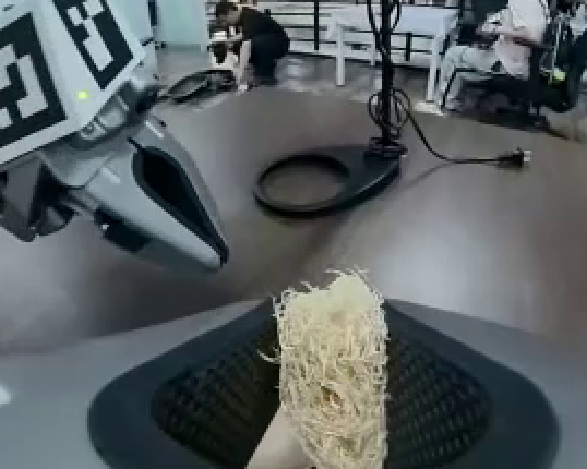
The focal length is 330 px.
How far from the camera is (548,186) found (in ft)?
1.275

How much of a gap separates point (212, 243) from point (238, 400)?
145 millimetres

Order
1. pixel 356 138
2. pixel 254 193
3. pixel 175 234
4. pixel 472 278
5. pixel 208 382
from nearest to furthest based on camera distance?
pixel 208 382, pixel 175 234, pixel 472 278, pixel 254 193, pixel 356 138

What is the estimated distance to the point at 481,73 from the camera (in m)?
1.747

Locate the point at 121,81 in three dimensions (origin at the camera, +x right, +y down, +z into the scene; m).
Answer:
(-0.100, -0.080, 0.164)

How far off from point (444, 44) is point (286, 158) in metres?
2.748

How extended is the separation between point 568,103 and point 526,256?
202.2cm

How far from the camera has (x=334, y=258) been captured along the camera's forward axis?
1.106 ft

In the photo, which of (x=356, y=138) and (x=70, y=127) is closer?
(x=70, y=127)

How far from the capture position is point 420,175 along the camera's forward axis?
43.6 centimetres

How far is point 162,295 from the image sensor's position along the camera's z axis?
312 mm

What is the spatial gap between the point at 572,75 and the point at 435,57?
3.682 feet

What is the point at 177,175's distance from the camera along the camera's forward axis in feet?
0.752

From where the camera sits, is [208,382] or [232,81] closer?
[208,382]

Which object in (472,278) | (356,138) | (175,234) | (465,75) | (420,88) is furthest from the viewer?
(420,88)

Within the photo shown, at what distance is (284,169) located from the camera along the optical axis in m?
0.466

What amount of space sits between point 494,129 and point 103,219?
62.3cm

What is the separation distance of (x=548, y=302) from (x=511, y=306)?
0.039 metres

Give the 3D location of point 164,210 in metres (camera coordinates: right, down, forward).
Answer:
(-0.079, -0.012, 0.201)

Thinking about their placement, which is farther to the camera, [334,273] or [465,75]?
[465,75]

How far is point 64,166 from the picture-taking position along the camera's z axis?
14.6cm

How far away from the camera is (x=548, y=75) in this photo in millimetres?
1459

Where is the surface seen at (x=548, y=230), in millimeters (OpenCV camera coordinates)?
(296, 11, 329)
